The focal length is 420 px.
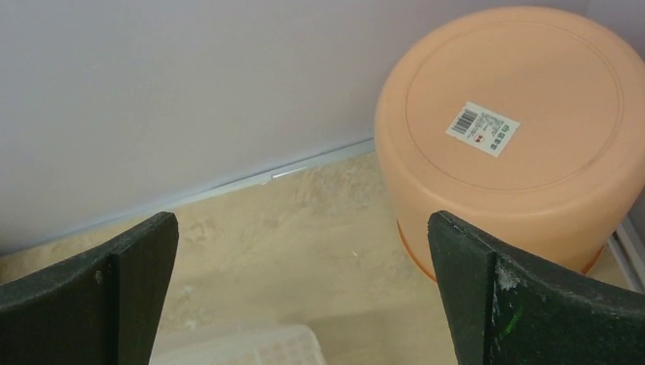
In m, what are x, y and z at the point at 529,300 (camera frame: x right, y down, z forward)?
(0.042, 0.024, 0.088)

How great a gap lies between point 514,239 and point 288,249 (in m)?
0.356

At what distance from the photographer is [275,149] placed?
0.624 meters

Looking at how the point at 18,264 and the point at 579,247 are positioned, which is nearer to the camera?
the point at 579,247

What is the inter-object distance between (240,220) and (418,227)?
0.351m

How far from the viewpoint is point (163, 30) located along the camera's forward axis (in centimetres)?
42.3

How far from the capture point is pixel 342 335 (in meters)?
0.532

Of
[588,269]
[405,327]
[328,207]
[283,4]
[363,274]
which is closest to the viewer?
[283,4]

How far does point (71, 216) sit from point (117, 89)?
1.120 feet

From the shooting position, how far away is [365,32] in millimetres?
465

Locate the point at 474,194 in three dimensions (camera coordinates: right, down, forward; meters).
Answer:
(0.106, 0.008, 0.301)

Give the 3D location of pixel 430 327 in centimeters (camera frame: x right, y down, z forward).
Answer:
(12.6, 17.1, 50.5)

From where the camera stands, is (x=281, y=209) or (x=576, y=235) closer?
(x=576, y=235)

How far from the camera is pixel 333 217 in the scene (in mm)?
599

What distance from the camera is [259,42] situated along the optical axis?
17.95 inches

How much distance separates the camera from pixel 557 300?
7.8 cm

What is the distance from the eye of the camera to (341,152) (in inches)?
25.09

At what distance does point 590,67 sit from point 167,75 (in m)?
0.409

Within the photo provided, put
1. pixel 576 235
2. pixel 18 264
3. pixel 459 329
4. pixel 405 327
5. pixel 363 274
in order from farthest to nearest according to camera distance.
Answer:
1. pixel 18 264
2. pixel 363 274
3. pixel 405 327
4. pixel 576 235
5. pixel 459 329

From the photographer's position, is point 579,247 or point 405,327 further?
point 405,327

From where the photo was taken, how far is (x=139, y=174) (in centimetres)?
63.1

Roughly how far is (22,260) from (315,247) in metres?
0.572

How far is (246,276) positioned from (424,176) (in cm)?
36.9
